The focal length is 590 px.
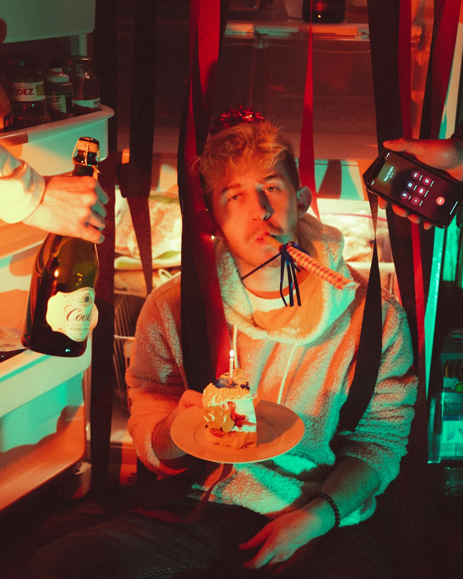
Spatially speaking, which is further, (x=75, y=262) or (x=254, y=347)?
(x=254, y=347)

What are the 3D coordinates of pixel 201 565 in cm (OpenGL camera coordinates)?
(-7, -61, -130)

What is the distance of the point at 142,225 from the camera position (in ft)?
4.66

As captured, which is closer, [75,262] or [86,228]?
[86,228]

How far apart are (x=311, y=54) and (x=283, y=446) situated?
0.82 meters

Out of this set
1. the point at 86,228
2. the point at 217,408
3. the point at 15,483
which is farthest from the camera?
the point at 15,483

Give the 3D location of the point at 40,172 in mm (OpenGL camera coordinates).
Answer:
(-370, 227, -1146)

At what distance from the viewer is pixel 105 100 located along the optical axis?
54.2 inches

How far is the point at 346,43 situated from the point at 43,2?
0.73 metres

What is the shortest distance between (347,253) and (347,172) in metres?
0.29

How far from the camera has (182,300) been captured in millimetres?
1326

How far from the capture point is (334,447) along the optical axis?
58.7 inches

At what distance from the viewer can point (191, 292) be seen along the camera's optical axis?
132 cm

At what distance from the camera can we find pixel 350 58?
1488mm

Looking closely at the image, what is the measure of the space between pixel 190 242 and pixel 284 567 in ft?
2.36

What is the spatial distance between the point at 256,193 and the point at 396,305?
0.44 metres

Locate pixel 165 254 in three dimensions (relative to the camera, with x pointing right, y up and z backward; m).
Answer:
(-0.20, 0.10, -1.75)

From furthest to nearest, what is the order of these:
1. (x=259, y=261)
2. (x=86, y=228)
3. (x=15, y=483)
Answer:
1. (x=15, y=483)
2. (x=259, y=261)
3. (x=86, y=228)

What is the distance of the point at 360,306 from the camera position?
1.45 m

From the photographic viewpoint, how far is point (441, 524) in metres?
1.70

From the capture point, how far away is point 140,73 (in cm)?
132

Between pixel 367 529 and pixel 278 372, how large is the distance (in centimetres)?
48
